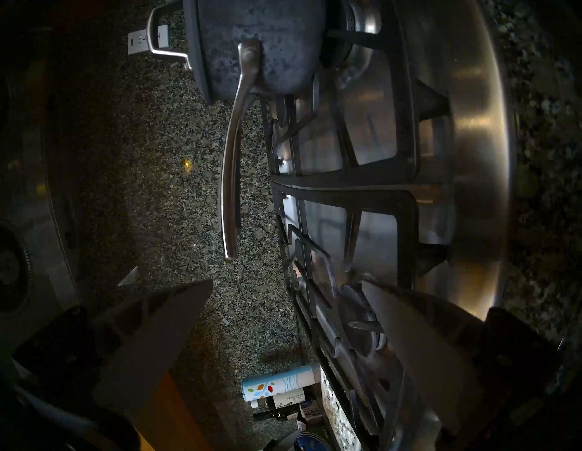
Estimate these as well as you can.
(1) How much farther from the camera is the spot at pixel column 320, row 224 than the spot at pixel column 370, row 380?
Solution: 7.6 centimetres.
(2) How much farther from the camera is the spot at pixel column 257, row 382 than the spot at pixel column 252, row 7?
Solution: 46.4 centimetres.
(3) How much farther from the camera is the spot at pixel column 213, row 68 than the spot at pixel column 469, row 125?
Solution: 6.9 centimetres.
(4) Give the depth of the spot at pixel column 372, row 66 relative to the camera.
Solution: 13.8 centimetres.
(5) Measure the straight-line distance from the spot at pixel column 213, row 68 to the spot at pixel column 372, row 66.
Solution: 11.7 centimetres.
